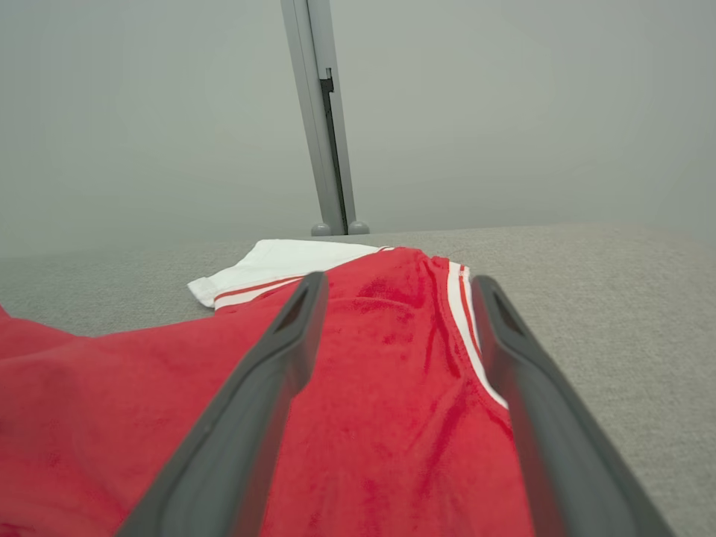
- The surface at x=542, y=502 — depth? Roughly is fine.
- 6 cm
- The surface at x=77, y=123 — depth? Roughly is fine.
- 64 cm
- The surface at x=688, y=94 — depth? Roughly is fine.
- 48 cm
- The surface at x=661, y=472 — depth? Roughly is fine.
- 14 cm
- The surface at x=160, y=283 — depth? Roughly is fine.
- 34 cm
- The surface at x=124, y=449 — depth? Roughly is fine.
- 18 cm
- Quick one: depth of the surface at x=271, y=171? Roughly is fine.
- 65 cm
